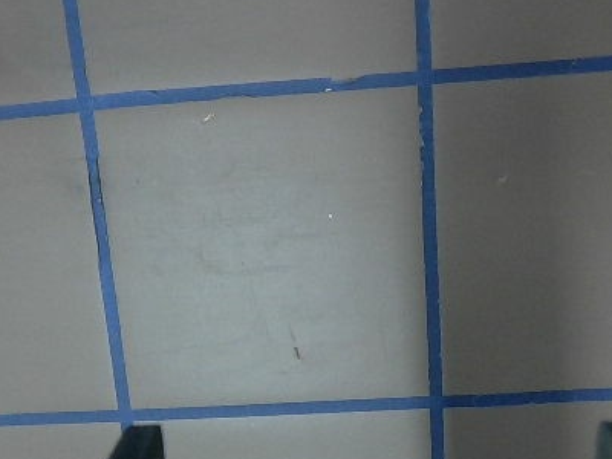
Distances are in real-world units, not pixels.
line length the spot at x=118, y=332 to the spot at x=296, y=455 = 16.6 centimeters
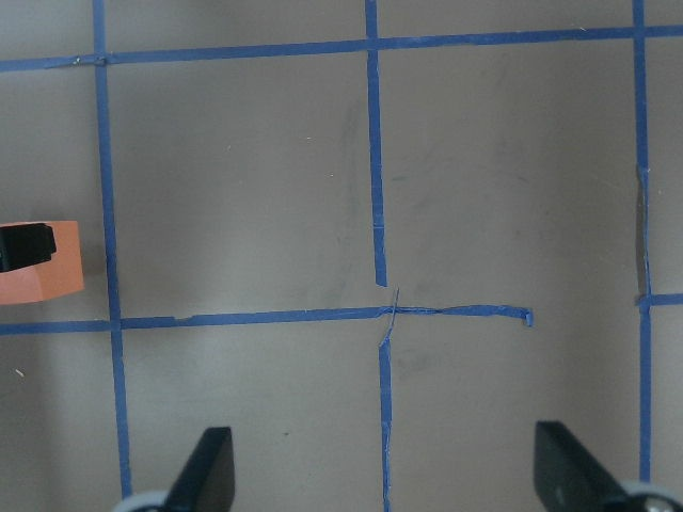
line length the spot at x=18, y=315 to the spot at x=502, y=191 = 45.3 centimeters
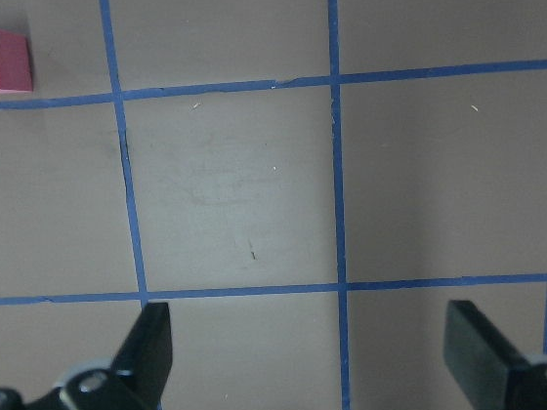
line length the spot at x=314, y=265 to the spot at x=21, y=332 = 37.9 centimeters
